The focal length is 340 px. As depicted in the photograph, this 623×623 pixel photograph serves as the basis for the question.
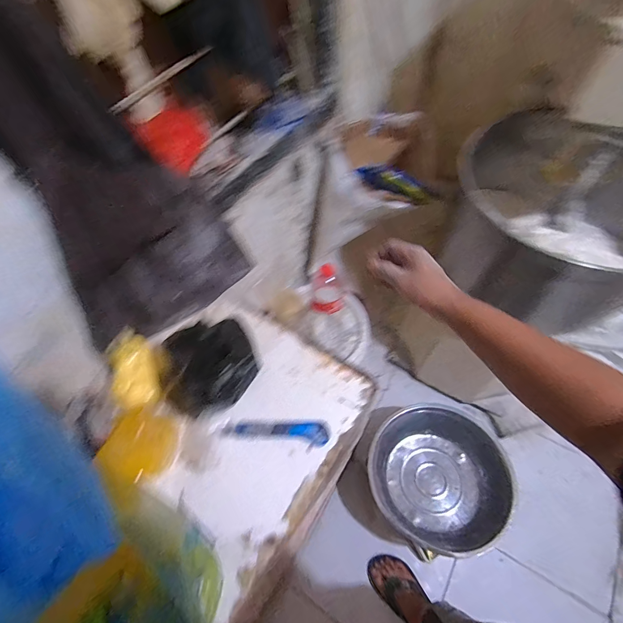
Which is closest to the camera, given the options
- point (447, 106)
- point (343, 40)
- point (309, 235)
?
point (343, 40)

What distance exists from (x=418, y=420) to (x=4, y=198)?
44.38 inches

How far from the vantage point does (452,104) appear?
137.6 centimetres

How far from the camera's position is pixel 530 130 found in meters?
0.78

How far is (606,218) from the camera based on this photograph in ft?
2.76

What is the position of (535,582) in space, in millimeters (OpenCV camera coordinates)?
(678, 819, 1018)

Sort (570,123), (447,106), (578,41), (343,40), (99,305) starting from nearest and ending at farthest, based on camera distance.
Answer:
(99,305), (578,41), (570,123), (343,40), (447,106)

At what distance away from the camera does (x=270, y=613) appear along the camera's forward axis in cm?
92.8

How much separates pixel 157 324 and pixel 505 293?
0.80 metres

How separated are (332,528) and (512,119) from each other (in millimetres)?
1251

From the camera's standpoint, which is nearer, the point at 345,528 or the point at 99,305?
the point at 99,305

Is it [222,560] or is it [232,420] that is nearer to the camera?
[222,560]

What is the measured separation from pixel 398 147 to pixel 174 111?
659 mm

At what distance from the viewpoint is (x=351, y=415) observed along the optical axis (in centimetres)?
54.4

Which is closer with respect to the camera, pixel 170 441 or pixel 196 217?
pixel 170 441

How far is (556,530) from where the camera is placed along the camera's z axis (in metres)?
1.03

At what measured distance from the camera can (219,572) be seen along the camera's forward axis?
17.40 inches

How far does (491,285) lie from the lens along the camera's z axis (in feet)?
2.81

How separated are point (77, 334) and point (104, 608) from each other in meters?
0.36

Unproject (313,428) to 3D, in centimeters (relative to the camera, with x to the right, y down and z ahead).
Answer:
(0.2, 18.4, 53.1)

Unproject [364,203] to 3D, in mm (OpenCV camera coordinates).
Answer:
(141, -283, 885)

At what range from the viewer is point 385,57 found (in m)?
0.91

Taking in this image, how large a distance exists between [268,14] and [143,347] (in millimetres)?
703
